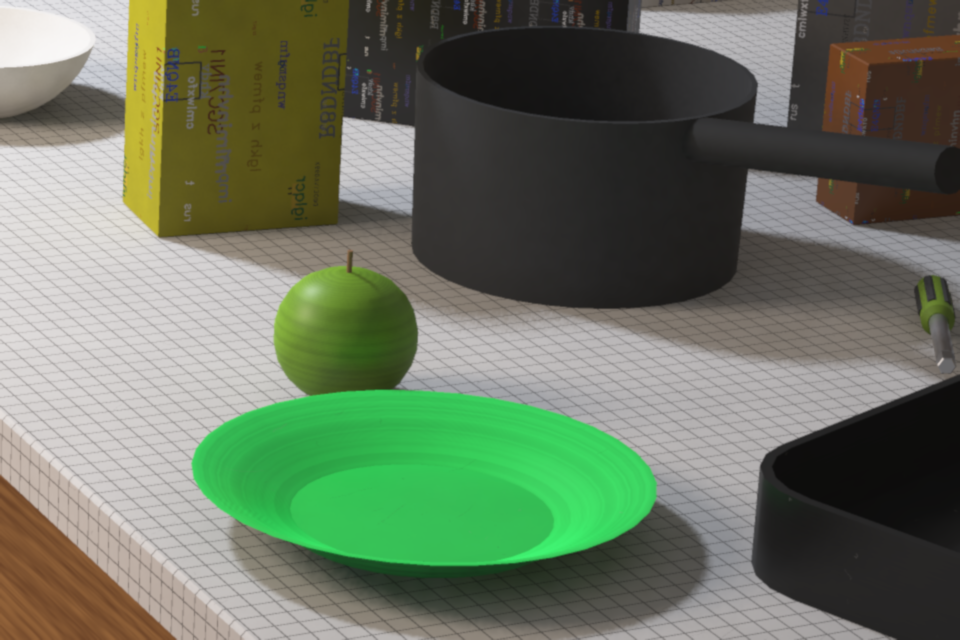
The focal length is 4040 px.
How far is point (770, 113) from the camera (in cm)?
229.4
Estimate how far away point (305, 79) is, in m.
2.023
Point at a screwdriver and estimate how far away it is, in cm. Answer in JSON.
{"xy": [937, 318], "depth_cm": 193.8}
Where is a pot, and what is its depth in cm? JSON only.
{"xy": [609, 178], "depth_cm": 193.7}
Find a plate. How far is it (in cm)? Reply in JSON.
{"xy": [424, 480], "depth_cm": 172.7}
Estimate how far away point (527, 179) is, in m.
1.942
